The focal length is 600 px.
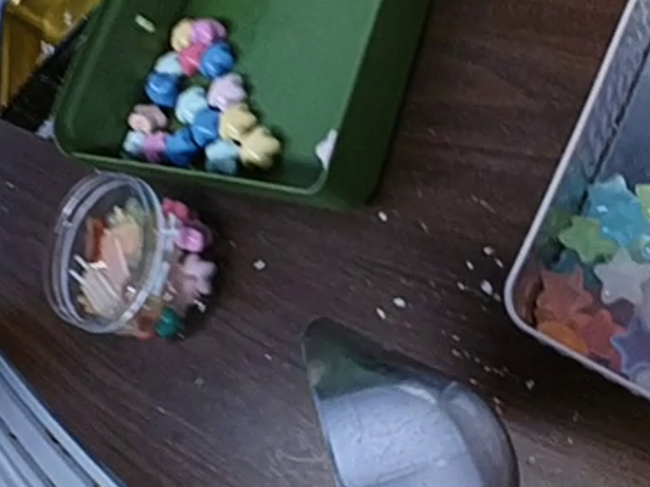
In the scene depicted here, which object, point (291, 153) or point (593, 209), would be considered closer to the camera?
point (593, 209)

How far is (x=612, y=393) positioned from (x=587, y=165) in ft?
0.285

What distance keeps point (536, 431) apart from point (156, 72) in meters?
0.305

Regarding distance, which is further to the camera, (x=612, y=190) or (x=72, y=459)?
(x=72, y=459)

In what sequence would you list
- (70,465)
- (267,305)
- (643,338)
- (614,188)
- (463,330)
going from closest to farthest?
(643,338) < (614,188) < (463,330) < (267,305) < (70,465)

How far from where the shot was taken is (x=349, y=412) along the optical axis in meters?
0.112

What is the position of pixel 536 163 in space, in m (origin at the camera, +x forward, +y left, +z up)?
(0.241, -0.090, 0.034)

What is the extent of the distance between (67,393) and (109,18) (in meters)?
0.248

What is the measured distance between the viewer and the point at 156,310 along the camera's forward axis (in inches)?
11.68

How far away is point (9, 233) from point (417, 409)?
18.15 inches

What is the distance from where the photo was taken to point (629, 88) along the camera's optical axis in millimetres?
216

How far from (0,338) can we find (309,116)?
32.4 centimetres

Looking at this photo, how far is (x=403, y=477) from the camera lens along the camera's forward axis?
10.2cm

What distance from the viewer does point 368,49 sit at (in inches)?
9.69

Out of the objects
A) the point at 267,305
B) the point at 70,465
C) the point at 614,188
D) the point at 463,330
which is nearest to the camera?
the point at 614,188

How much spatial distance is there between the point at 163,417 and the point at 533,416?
7.98 inches

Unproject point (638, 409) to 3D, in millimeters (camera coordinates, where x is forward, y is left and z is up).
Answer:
(195, -117, -63)

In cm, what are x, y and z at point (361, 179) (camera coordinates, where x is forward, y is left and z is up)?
(26.1, -1.6, 2.8)

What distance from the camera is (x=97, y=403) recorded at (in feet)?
1.159

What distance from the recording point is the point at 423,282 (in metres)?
0.256

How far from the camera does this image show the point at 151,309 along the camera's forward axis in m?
0.294

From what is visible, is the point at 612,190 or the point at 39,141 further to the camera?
the point at 39,141

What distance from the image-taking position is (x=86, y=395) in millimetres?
361
